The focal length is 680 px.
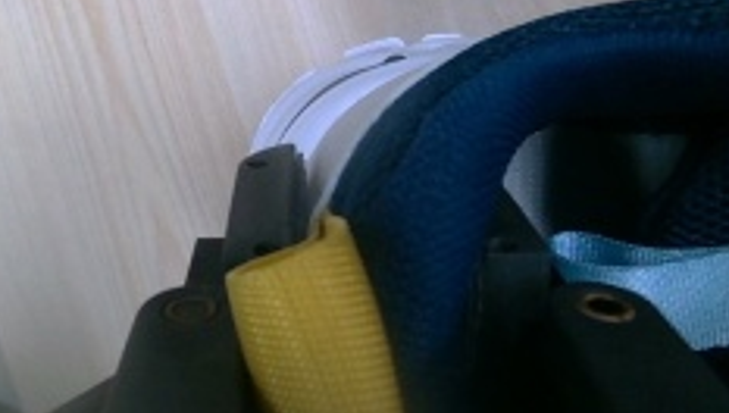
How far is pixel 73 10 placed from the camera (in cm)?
22.6

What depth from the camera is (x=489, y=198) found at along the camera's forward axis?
3.26 inches

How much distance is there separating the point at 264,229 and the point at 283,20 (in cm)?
16.3

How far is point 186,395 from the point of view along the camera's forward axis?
6.3cm

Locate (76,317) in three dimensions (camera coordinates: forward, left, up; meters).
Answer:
(0.240, 0.105, -0.040)

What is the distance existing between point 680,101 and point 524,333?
0.04 m

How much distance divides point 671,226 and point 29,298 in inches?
8.54

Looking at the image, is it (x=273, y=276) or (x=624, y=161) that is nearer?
(x=273, y=276)

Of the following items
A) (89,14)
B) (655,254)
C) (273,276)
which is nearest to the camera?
(273,276)

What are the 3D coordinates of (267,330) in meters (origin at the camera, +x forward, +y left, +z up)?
(0.073, 0.011, -0.013)

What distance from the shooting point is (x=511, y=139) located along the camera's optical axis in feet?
0.28

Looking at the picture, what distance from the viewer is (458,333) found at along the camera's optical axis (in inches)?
3.10

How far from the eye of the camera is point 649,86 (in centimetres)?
8.8

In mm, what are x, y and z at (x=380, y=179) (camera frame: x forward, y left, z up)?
(82, -2, 3)

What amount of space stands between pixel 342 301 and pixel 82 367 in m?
0.20

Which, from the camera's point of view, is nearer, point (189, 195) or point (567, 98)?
point (567, 98)

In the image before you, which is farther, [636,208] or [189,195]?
[189,195]

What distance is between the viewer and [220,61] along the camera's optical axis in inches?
9.21

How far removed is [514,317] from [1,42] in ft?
0.71

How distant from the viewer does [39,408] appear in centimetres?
24.2

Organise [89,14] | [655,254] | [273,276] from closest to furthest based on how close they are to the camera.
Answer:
[273,276]
[655,254]
[89,14]

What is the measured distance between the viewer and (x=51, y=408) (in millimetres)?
242
